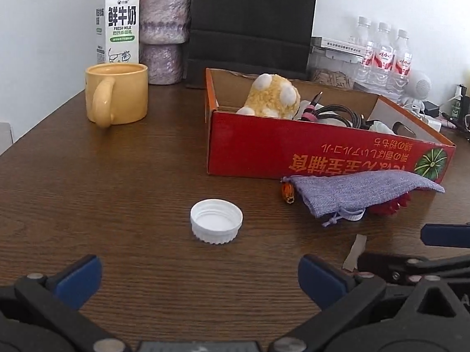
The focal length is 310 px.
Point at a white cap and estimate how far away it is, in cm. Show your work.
Location: (216, 221)
Opposite edges: (189, 220), (241, 223)
Apparent size = sqrt((241 - 189)**2 + (223 - 220)**2) = 52 px
Real size ~ 4.1 cm
Distance from the camera = focal length * real size / apparent size = 310 * 4.1 / 52 = 24.4 cm
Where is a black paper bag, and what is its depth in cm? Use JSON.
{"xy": [254, 13], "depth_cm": 56.6}
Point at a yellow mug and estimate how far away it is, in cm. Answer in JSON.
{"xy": [115, 93], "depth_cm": 40.9}
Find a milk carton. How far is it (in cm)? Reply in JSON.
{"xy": [118, 20], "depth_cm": 52.8}
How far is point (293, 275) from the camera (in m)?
0.215
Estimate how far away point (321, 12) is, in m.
0.641
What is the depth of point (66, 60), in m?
0.733
